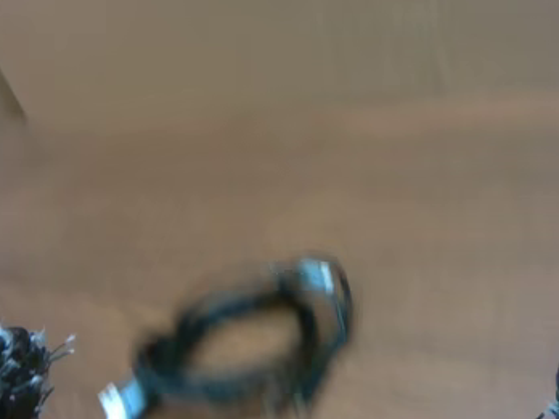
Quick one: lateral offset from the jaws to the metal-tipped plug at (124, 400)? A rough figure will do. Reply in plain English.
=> The lateral shift required before the jaws line up with the metal-tipped plug at (124, 400) is 5 inches to the left.
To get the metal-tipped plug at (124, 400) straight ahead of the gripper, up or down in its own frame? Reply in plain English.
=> To aim directly at the metal-tipped plug at (124, 400), the end effector must shift, in its own frame, down.
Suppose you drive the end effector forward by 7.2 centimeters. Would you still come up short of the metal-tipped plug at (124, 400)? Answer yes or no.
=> yes
